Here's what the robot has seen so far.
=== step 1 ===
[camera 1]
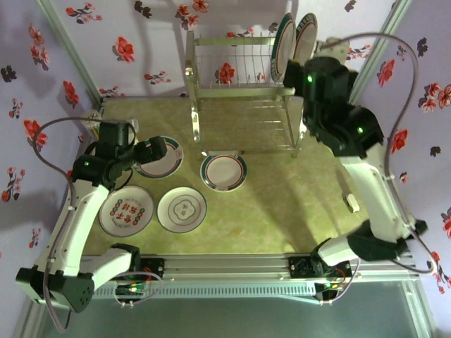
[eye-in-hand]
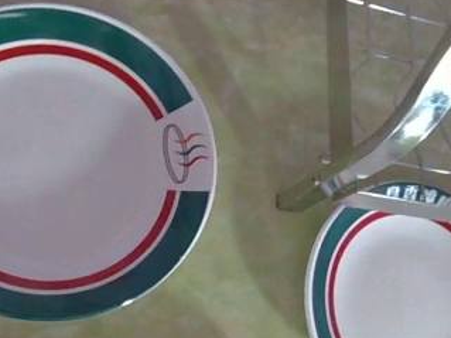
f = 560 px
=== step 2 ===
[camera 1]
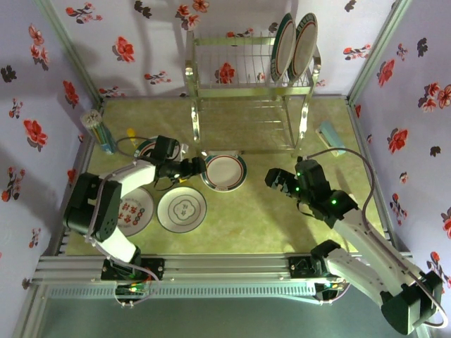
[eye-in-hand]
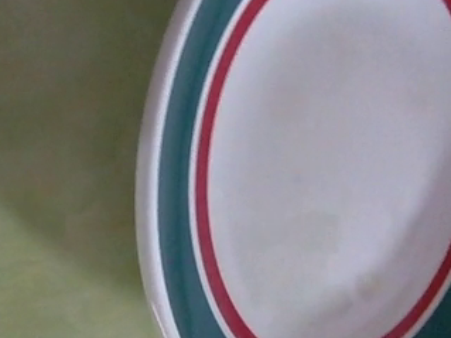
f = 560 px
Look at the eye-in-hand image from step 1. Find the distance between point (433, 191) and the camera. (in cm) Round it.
42 centimetres
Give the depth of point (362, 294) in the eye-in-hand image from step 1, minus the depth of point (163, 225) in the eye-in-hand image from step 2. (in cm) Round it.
27 centimetres
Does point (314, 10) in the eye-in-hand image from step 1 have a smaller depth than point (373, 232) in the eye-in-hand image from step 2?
no
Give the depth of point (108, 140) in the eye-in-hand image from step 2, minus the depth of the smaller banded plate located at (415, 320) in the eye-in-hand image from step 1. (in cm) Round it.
-27 centimetres
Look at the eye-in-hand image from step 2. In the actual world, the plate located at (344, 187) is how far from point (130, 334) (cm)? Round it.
8 centimetres
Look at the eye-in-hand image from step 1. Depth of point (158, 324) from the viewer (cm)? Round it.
34 centimetres
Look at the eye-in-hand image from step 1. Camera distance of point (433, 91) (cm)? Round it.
26 centimetres
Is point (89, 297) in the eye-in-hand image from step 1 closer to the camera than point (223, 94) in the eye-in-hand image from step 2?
no
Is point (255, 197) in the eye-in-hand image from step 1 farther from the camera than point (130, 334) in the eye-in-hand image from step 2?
yes
